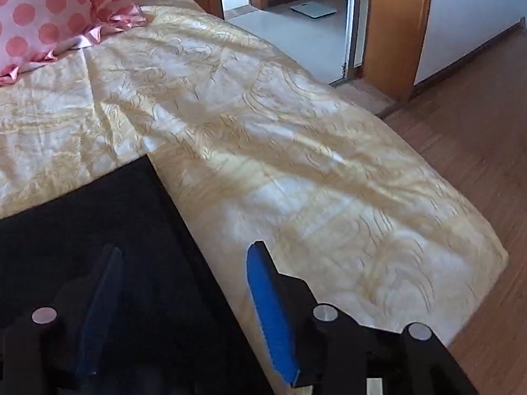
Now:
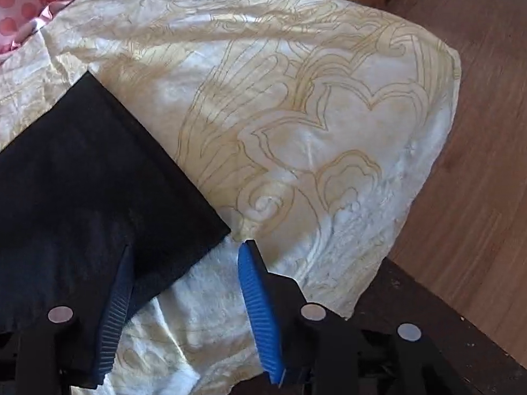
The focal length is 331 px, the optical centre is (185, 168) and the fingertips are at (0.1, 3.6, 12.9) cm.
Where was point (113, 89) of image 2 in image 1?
[171, 189]
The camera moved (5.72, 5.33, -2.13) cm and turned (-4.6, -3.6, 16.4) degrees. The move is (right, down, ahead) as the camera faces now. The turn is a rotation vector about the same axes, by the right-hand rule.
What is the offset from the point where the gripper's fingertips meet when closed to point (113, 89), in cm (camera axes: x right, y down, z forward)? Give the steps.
In image 1: (171, 189)
Lens distortion: small
Without the rotation = (171, 189) rotated by (4.6, 3.6, -16.4) degrees = (194, 163)
Disparity in x = 194 − 113 = 81 px
Pixels from centre = 194 − 185 = 9 px
Depth = (focal length × move right − pixels from centre × move ahead) ÷ disparity = (331 × 5.72 − 9 × (-2.13)) ÷ 81 = (1893.32 − (-19.17)) ÷ 81 = 1912.49 ÷ 81 = 23.6 cm
Right of the camera ≈ -5.3 cm
Down from the camera ≈ -5.8 cm
Offset = (right, down, depth) − fingertips = (-5.3, -5.8, 23.6) − (0.1, 3.6, 12.9) = (-5.4, -9.4, 10.7) cm
Between the fingers? no
